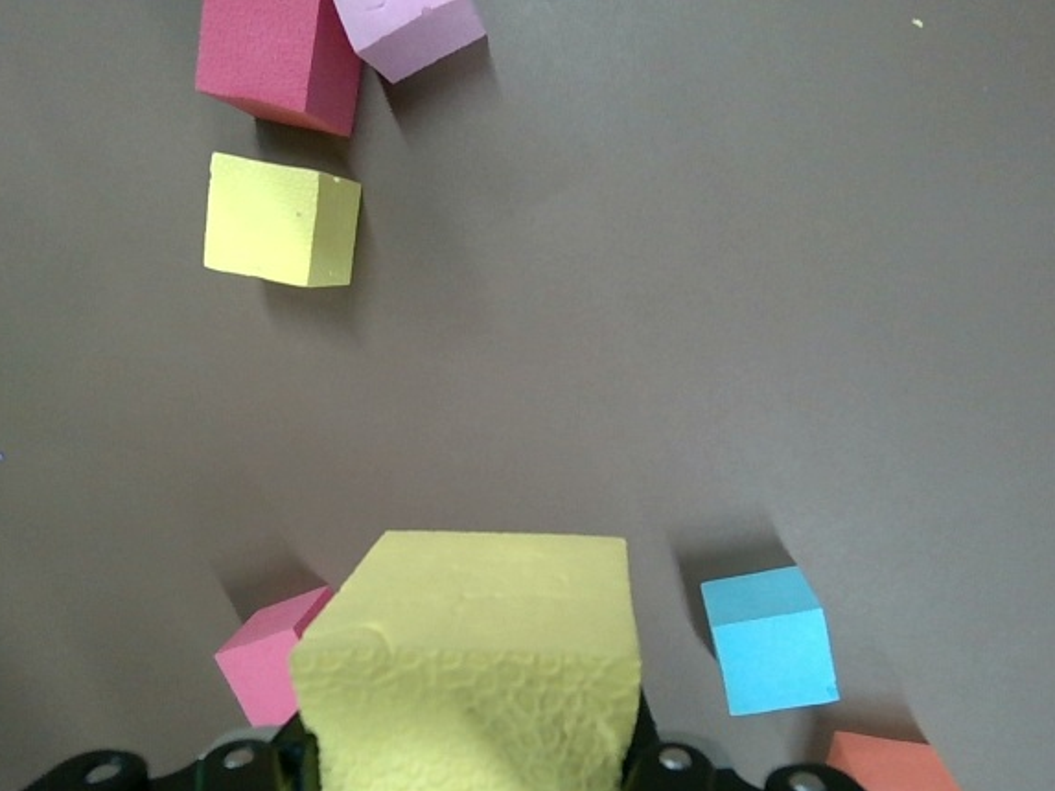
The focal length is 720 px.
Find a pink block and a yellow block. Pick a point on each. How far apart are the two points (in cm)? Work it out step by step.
Pink block: at (277, 57), depth ≈ 34.9 cm
Yellow block: at (280, 223), depth ≈ 36.5 cm
Gap in the image plane ≈ 7.7 cm
Depth gap = 36.5 − 34.9 = 1.6 cm
Distance = √(gap in the image plane² + depth gap²) = √(7.7² + 1.6²) = 7.9 cm
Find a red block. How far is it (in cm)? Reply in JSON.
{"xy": [906, 779], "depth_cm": 42.5}
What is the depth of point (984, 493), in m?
0.416
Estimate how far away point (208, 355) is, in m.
0.455
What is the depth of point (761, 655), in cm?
39.5
